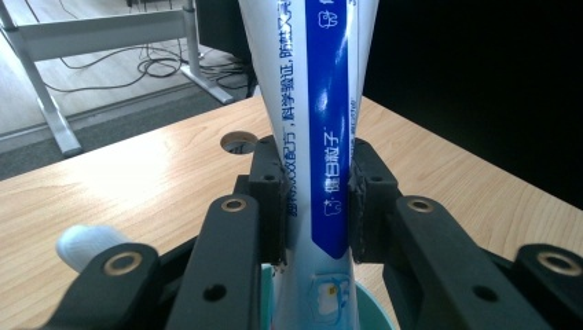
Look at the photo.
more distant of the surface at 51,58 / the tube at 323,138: the surface at 51,58
